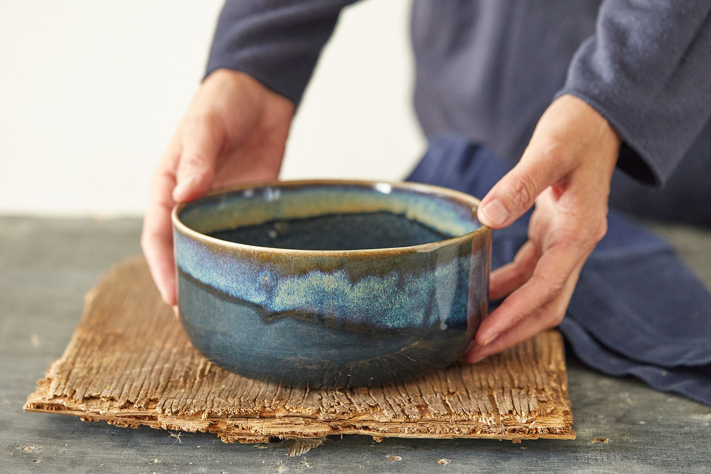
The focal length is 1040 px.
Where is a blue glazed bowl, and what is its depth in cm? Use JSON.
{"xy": [333, 279], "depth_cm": 56.2}
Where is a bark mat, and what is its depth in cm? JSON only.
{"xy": [250, 411], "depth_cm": 58.8}
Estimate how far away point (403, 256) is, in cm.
56.4
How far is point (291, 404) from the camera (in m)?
0.595
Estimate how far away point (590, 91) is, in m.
0.671
